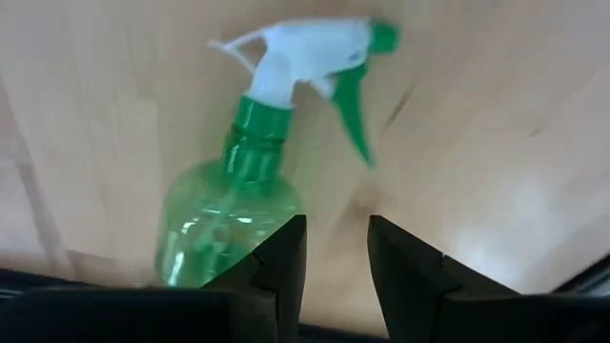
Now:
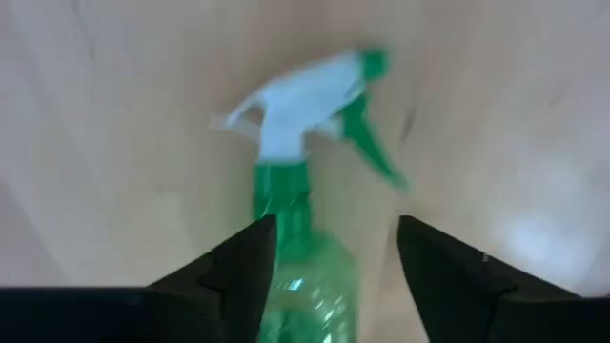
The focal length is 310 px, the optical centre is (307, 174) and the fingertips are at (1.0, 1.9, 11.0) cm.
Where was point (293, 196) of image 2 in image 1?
[268, 139]
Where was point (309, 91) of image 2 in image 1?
[314, 44]
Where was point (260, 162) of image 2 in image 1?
[248, 96]
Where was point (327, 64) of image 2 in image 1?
[337, 24]
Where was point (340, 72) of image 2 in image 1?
[350, 36]
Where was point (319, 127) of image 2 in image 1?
[313, 82]
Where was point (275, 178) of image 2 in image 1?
[256, 117]
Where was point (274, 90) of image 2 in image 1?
[280, 31]
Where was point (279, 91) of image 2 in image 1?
[285, 34]
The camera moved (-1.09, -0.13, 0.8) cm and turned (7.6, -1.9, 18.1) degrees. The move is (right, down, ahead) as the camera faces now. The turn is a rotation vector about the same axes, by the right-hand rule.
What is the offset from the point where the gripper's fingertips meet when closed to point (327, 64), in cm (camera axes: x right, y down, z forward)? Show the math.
Match in image 1: (337, 24)
Lens distortion: small
Without the rotation = (337, 24) rotated by (-7.6, 1.9, -18.1) degrees = (306, 68)
Parallax in x = 306 - 327 = -21 px
Pixels from centre = 306 - 307 = -1 px
Depth = (focal length × move right - pixels from centre × move ahead) / parallax = (310 × (-1.09) - (-1) × 0.8) / (-21) = (-337.9 - (-0.8)) / (-21) = -337.1 / (-21) = 16.1 cm
Right of the camera = (x - centre x) × depth / focal length = (327 - 307) × 16.1 / 310 = 1.0 cm
Down from the camera = (y - centre y) × depth / focal length = (64 - 174) × 16.1 / 310 = -5.7 cm
From the fingertips = (right, down, depth) - fingertips = (1.0, -5.7, 16.1) - (1.0, 1.9, 11.0) = (0.0, -7.6, 5.1) cm
If I closed now, would that point be between the fingertips? no
